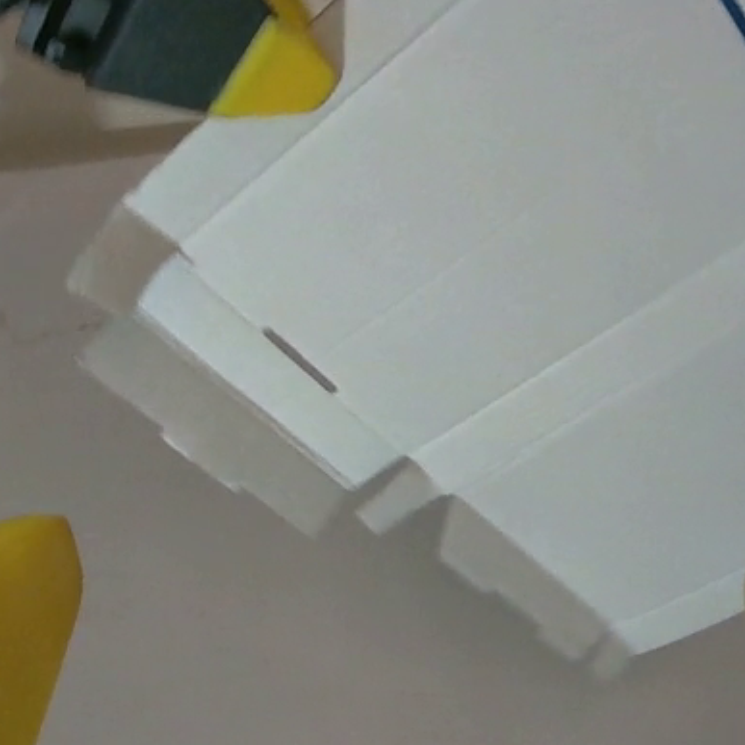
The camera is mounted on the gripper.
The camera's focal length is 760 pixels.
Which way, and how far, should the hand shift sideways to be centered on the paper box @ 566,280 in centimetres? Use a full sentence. Measured sideways from the fingers, the position of the paper box @ 566,280 is 5.7 centimeters right.
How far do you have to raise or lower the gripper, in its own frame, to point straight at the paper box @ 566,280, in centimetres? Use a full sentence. The gripper's vertical error to the paper box @ 566,280, expressed in its own frame, is 5.3 centimeters down.
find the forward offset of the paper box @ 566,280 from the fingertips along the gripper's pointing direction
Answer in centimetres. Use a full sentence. Depth-wise, along the approach, the paper box @ 566,280 lies in front of the fingers by 18.5 centimeters.
